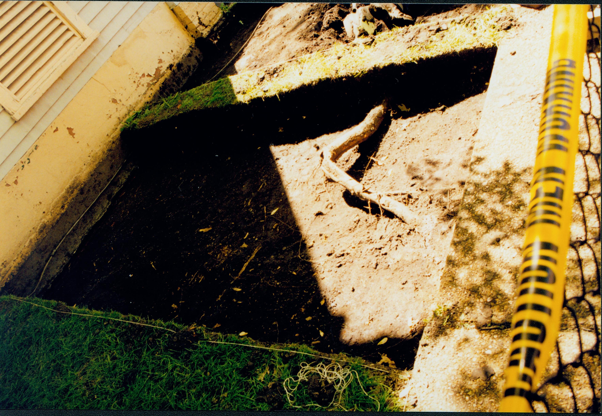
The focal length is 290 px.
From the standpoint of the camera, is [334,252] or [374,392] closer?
[374,392]

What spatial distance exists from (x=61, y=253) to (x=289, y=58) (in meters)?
4.36

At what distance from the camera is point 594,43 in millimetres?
2061

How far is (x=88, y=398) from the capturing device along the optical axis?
2.33 meters

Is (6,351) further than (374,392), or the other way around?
(6,351)

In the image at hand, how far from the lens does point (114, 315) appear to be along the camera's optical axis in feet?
9.59

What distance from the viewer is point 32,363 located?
280 centimetres

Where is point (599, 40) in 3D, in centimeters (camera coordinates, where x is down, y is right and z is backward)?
(-119, 212, -204)

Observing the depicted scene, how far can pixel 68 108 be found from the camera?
414 centimetres

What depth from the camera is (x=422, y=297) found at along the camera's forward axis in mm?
2088

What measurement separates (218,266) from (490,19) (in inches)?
144

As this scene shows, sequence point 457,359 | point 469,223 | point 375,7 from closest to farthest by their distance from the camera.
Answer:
1. point 457,359
2. point 469,223
3. point 375,7

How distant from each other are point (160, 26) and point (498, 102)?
18.0 feet

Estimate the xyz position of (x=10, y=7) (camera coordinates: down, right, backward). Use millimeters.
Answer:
(-2460, -3564, -3521)

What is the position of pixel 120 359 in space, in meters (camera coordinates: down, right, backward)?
(1.31, -1.56, -2.49)

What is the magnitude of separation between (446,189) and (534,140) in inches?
27.3

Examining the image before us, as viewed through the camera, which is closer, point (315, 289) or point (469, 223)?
point (469, 223)

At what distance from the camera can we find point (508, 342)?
1.53 meters

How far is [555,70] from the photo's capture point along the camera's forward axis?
1.46 metres

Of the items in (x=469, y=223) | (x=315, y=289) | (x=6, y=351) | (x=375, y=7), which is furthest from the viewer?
(x=375, y=7)

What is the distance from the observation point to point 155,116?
4.40 meters

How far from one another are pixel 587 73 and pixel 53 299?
588 cm

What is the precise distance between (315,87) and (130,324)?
3.17 m
